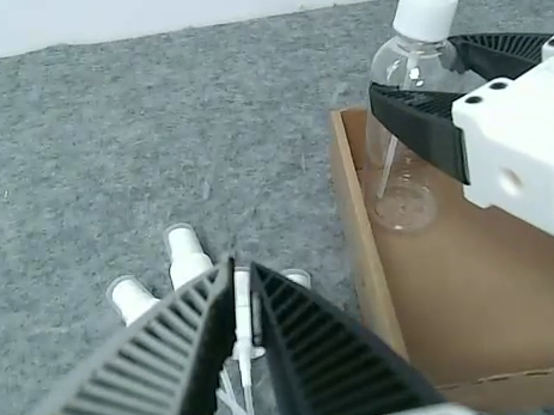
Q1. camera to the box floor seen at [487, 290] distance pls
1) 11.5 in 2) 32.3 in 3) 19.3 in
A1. 1) 11.5 in

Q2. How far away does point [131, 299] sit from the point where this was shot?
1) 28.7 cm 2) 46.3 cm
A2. 1) 28.7 cm

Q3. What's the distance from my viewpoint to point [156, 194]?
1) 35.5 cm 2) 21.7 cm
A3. 1) 35.5 cm

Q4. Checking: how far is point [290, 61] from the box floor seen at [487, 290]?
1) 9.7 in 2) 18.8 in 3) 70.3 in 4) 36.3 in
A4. 1) 9.7 in

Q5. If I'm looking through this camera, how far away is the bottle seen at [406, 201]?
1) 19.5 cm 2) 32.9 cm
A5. 2) 32.9 cm

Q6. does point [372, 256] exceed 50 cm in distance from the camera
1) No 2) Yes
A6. 1) No

